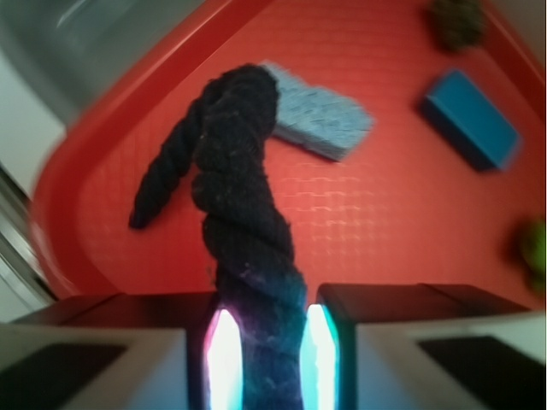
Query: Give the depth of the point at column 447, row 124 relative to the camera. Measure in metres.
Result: 0.158
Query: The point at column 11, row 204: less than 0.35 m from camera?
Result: yes
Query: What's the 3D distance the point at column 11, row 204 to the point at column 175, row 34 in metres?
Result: 0.142
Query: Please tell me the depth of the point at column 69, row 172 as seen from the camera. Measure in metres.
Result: 0.147
